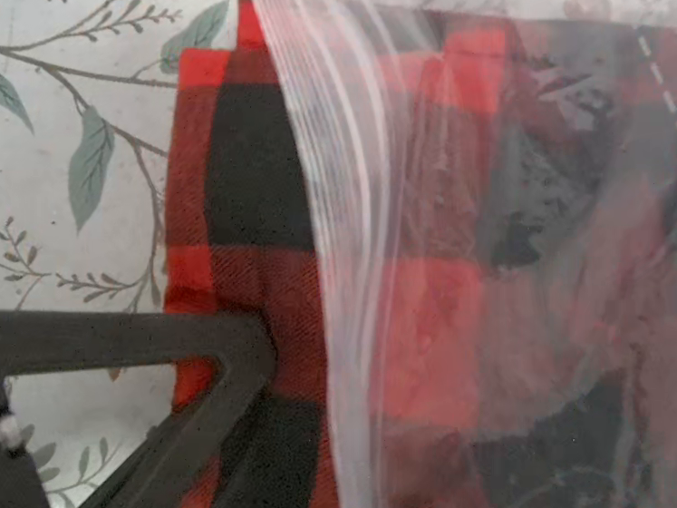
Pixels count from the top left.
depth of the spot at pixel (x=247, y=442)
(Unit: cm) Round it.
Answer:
15 cm
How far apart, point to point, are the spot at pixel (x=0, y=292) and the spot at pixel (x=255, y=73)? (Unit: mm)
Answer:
115 mm
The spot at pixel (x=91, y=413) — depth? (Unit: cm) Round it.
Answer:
19 cm
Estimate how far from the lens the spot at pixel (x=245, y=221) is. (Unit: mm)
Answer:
152 mm
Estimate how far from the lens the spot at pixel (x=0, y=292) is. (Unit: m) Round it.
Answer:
0.21 m
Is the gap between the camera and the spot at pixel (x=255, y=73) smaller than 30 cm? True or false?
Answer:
true
